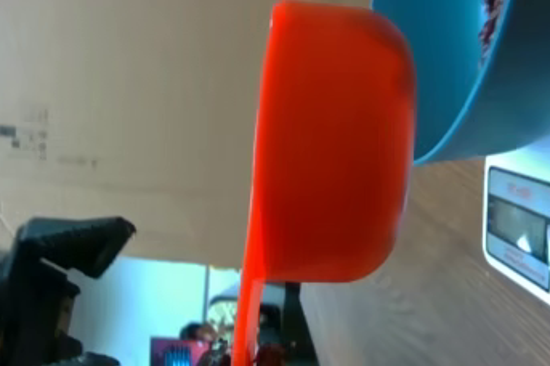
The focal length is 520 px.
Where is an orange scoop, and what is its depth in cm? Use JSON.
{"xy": [332, 150], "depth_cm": 9.4}
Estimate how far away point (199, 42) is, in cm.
97.3
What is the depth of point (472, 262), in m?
0.372
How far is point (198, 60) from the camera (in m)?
0.983
